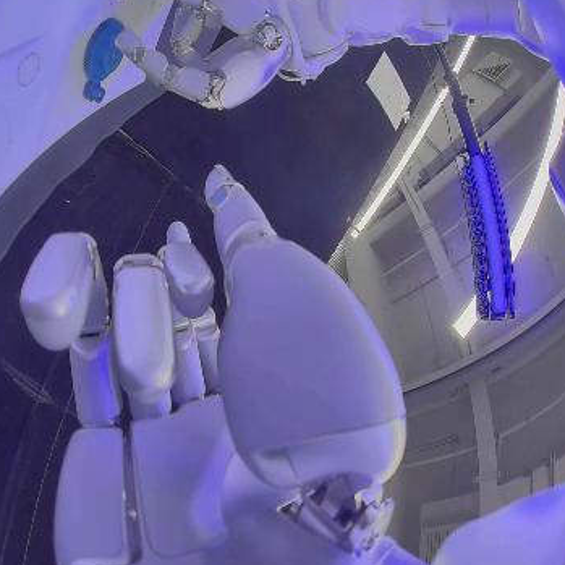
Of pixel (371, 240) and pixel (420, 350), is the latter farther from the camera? No.
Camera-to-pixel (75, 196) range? 1.7ft.
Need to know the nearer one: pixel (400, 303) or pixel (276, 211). Pixel (276, 211).
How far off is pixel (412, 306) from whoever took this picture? 9.0ft.
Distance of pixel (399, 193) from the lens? 9.5ft.
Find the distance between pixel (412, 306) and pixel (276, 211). 8.1ft.
